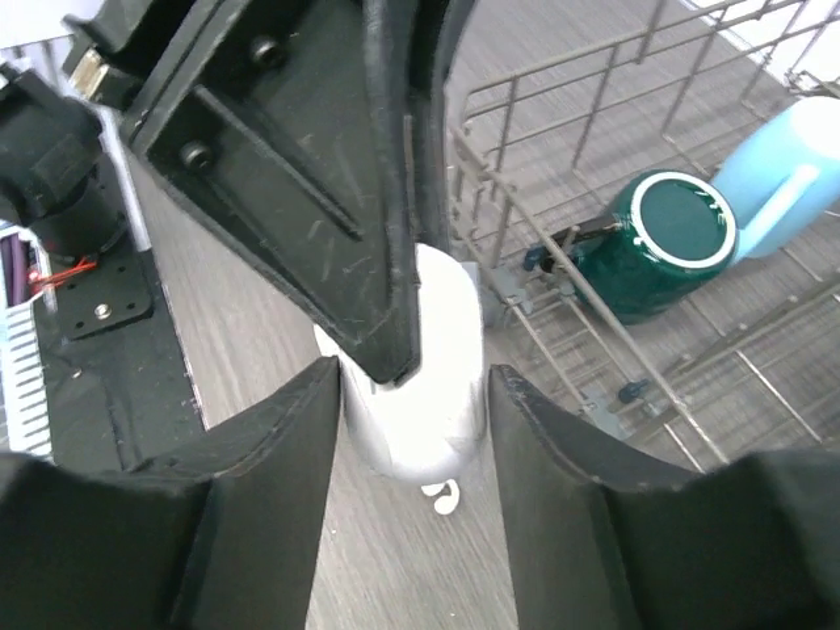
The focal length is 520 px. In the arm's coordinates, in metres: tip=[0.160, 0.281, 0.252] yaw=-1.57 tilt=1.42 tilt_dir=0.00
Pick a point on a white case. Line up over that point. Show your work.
White case: at (445, 327)
Where the gripper would land: (412, 376)
Gap right in the image ~ 0.008 m
Gap up in the image ~ 0.003 m
Image right, in the arm's axes = (cos(yaw), sin(yaw)) = (cos(-1.57), sin(-1.57)) = (0.001, -1.000)
Image up, in the arm's axes = (-sin(yaw), cos(yaw)) = (1.000, 0.001)
Move = gap right * image right + gap up * image up = 0.008 * (0.001, -1.000) + 0.003 * (1.000, 0.001) = (0.003, -0.008) m
Goal = tip + move = (0.160, 0.281) + (0.003, -0.008) = (0.163, 0.273) m
Length of the move = sqrt(0.003**2 + (-0.008)**2) = 0.009 m
Lined up before moving (within 0.02 m)? 0.009 < 0.02, so yes
